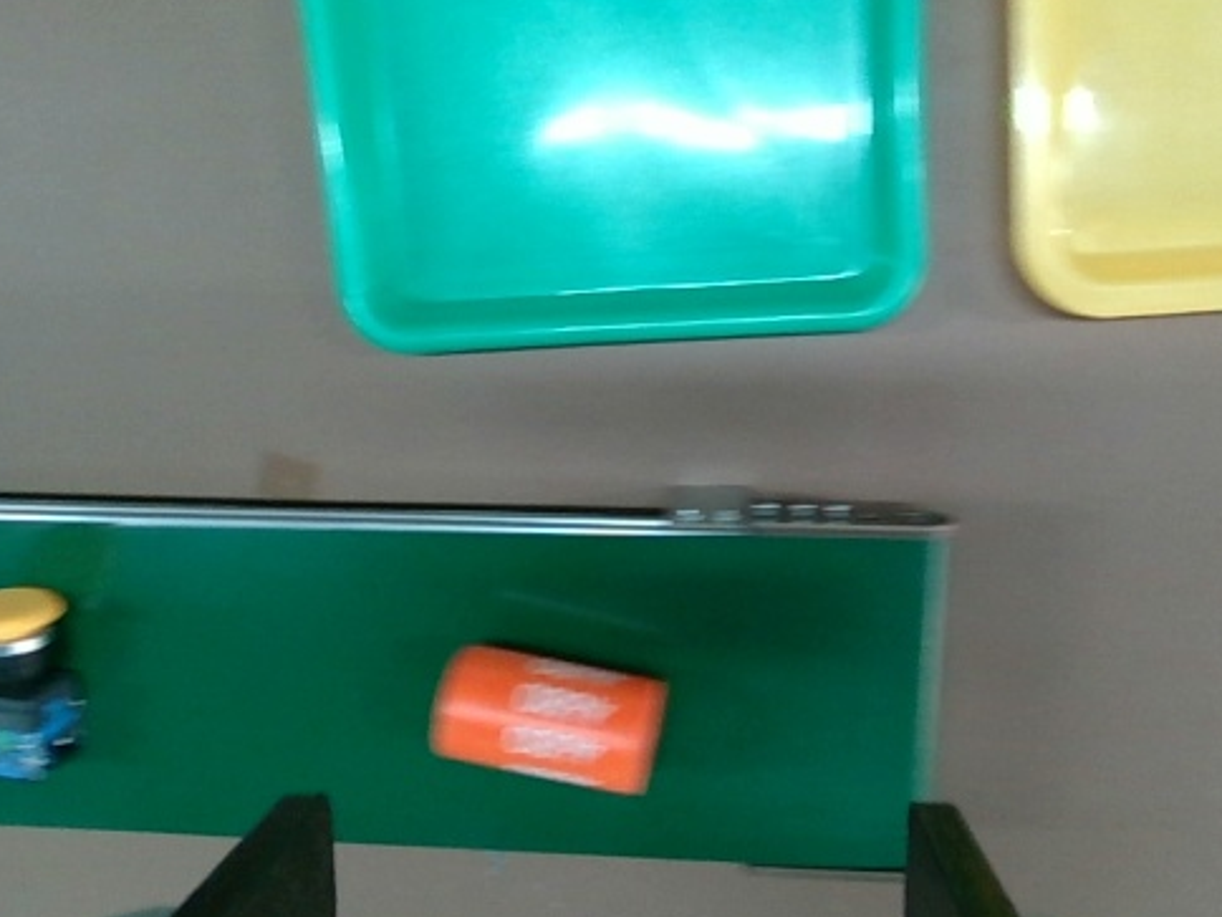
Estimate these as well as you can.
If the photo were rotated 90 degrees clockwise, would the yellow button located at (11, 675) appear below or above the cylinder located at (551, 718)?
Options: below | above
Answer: above
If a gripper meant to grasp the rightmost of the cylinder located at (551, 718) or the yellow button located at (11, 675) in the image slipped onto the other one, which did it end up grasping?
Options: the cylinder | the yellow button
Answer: the yellow button
